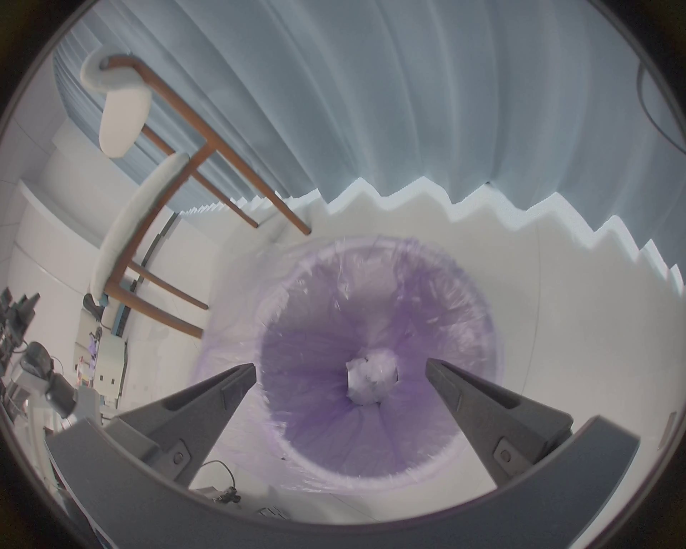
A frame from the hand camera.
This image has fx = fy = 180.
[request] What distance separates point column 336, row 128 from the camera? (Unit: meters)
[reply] about 0.435 meters
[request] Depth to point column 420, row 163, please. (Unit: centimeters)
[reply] about 43.5 centimeters
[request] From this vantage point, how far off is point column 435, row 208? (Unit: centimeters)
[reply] about 44.4 centimeters
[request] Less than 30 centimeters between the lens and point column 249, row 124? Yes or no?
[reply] no
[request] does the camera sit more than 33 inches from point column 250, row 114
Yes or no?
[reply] no
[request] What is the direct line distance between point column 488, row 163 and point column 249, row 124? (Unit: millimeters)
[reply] about 655 millimeters
